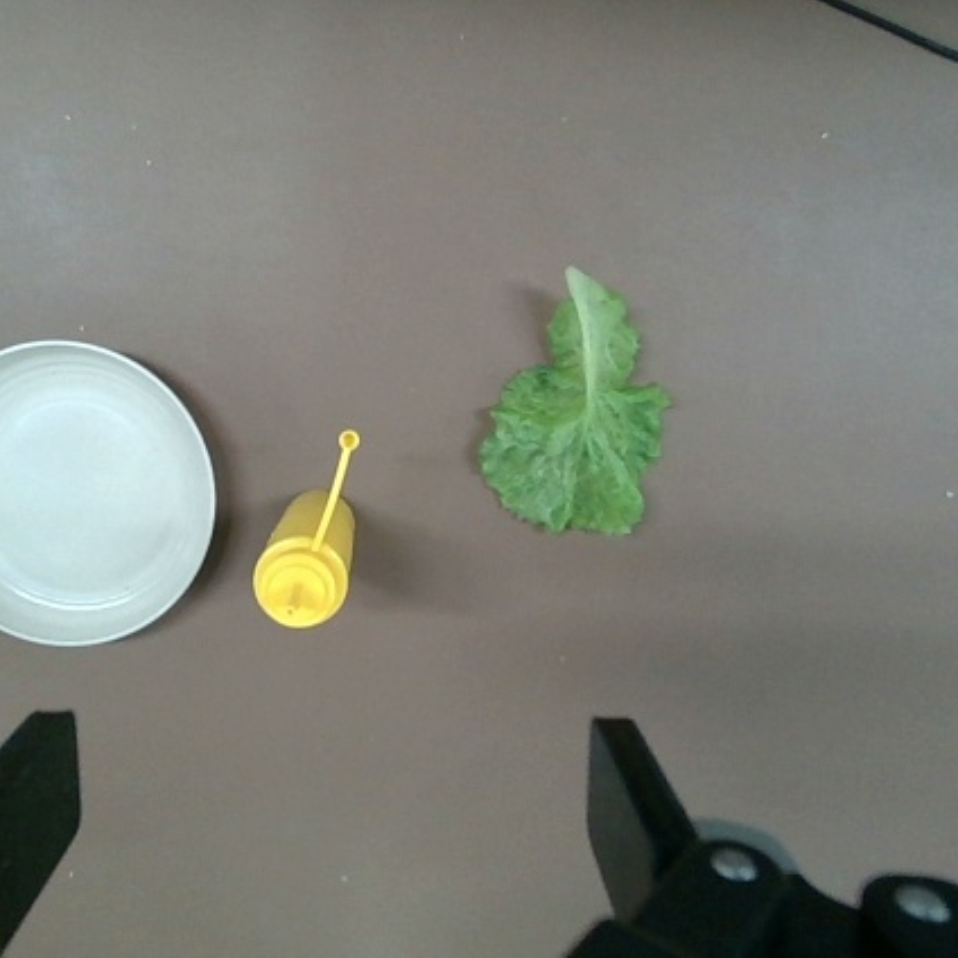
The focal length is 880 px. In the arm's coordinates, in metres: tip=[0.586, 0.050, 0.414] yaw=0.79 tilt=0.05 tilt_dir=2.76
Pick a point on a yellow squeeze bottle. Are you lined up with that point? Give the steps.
Yellow squeeze bottle: pixel (299, 575)
Spot straight below the gripper: (388, 463)
Gap right in the image ≈ -0.042 m
Gap up in the image ≈ -0.036 m
Image right, in the arm's axes = (cos(yaw), sin(yaw)) = (cos(0.79), sin(0.79)) = (0.704, 0.710)
Image up, in the arm's axes = (-sin(yaw), cos(yaw)) = (-0.710, 0.704)
Move = gap right × image right + gap up × image up = -0.042 × (0.704, 0.710) + (-0.036) × (-0.710, 0.704) = (-0.004, -0.055) m
Target = tip + move = (0.586, 0.050) + (-0.004, -0.055) = (0.582, -0.005) m
Length of the move = √((-0.004)² + (-0.055)²) = 0.055 m
Lined up (within 0.02 m)? 0.055 ≥ 0.02, so no
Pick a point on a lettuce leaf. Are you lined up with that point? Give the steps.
Lettuce leaf: pixel (570, 443)
Spot straight below the gripper: (388, 463)
Gap right in the image ≈ 0.116 m
Gap up in the image ≈ 0.014 m
Image right, in the arm's axes = (cos(yaw), sin(yaw)) = (cos(0.79), sin(0.79)) = (0.704, 0.710)
Image up, in the arm's axes = (-sin(yaw), cos(yaw)) = (-0.710, 0.704)
Move = gap right × image right + gap up × image up = 0.116 × (0.704, 0.710) + 0.014 × (-0.710, 0.704) = (0.072, 0.092) m
Target = tip + move = (0.586, 0.050) + (0.072, 0.092) = (0.658, 0.142) m
Length of the move = √(0.072² + 0.092²) = 0.117 m
Lined up (within 0.02 m)? 0.117 ≥ 0.02, so no
